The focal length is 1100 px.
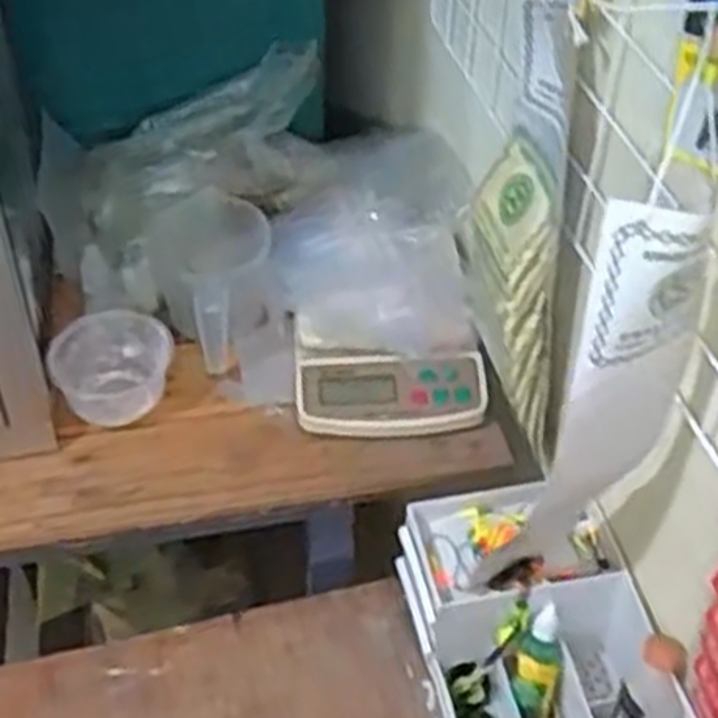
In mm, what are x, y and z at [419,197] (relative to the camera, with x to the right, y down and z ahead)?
(52, -141, 949)

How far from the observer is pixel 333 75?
108.6 cm

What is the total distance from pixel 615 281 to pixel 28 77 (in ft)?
3.402

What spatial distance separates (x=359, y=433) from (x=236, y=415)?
10.5 cm

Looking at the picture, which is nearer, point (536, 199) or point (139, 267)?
point (536, 199)

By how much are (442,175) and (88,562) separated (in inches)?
26.21

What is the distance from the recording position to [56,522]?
33.32 inches

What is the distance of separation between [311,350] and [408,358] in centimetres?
8.0

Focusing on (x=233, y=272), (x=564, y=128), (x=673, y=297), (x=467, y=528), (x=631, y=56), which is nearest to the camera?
(x=673, y=297)

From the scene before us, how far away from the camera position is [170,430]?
91.4 centimetres

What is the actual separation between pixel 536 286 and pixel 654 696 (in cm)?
27.7

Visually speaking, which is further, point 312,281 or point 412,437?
point 312,281

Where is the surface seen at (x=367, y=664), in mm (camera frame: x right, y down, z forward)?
(6, 225, 848)

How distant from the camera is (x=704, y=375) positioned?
0.641 meters

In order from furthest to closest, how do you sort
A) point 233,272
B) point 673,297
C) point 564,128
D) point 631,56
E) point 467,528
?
point 233,272 > point 467,528 > point 564,128 > point 631,56 > point 673,297

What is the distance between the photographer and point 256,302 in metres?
0.959

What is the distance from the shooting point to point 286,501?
885 millimetres

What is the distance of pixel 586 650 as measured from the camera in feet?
2.820

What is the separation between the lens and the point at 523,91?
733 millimetres

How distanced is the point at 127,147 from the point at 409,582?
0.464m

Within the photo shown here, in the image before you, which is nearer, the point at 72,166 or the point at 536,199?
the point at 536,199

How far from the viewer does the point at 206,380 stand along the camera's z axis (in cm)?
93.3

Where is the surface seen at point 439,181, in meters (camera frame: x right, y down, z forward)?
(0.071, -0.156, 0.962)
